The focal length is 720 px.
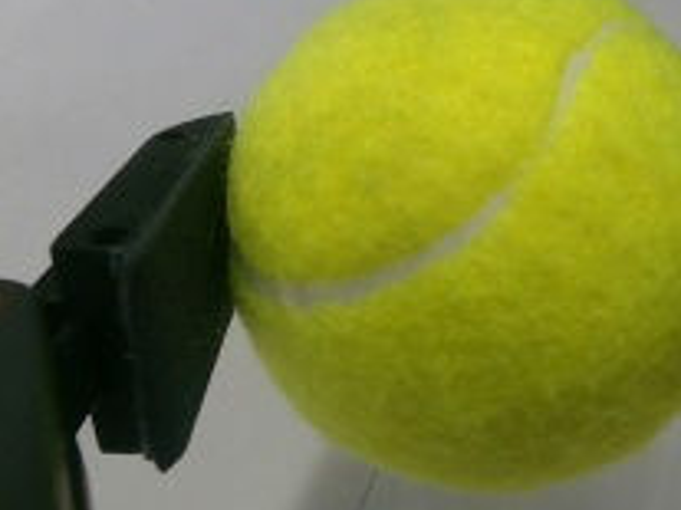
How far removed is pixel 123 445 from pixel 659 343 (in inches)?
2.31

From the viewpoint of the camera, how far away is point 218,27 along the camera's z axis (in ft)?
0.754

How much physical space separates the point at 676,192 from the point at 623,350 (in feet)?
0.049

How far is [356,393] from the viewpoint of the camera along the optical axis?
0.224 feet

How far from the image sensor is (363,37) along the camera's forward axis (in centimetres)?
6.5

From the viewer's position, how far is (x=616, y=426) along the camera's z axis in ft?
0.222

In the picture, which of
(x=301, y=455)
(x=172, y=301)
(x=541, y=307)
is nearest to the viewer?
(x=541, y=307)

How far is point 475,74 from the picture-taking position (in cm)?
5.9

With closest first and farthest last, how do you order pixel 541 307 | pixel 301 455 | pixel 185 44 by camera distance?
pixel 541 307, pixel 301 455, pixel 185 44

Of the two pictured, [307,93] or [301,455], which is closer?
[307,93]

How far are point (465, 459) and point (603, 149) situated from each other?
33 millimetres

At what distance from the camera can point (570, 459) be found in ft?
0.233

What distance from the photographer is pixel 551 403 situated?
6.3 cm

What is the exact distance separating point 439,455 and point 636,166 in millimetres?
34

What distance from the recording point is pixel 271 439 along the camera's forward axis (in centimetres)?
16.5

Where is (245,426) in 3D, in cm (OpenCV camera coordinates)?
(-2.1, 3.8, 16.6)

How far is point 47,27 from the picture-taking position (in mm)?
227

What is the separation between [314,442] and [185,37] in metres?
0.134

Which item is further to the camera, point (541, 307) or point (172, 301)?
point (172, 301)

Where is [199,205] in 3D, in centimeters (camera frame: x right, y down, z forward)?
(-1.7, -0.6, 9.0)

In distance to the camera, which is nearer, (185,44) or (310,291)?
(310,291)

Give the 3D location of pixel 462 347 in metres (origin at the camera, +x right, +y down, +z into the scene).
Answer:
(0.011, 0.008, 0.061)

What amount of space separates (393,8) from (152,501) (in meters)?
0.126
